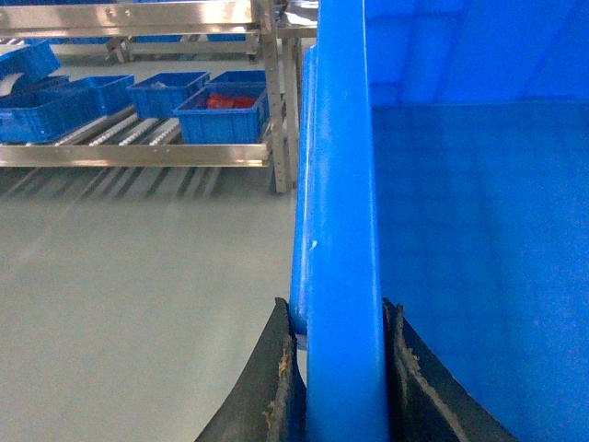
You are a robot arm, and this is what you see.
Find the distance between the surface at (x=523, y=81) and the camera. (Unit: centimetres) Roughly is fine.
26
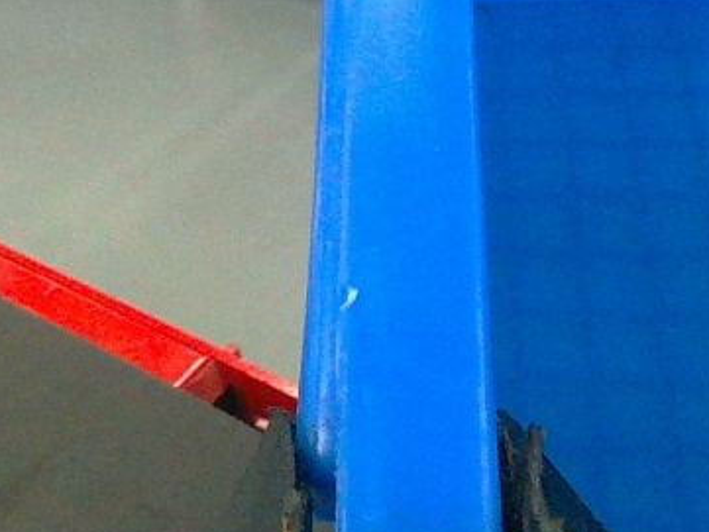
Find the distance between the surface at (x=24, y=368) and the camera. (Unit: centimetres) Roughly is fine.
47
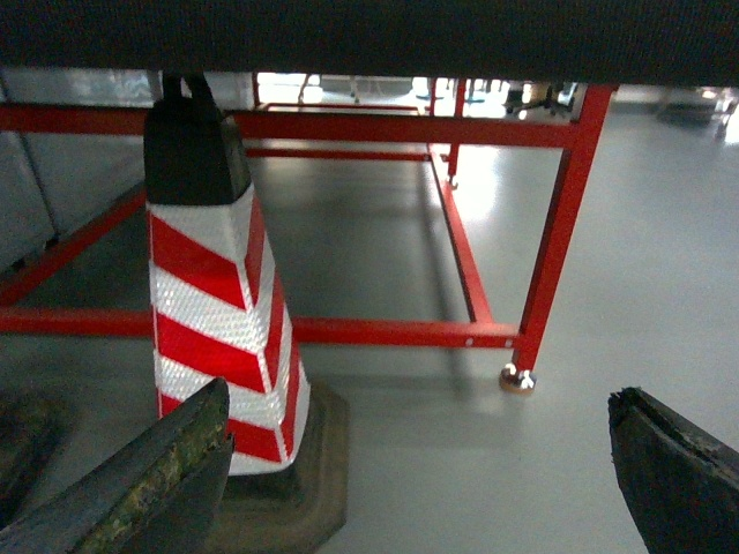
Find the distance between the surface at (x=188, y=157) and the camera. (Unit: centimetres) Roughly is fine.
52
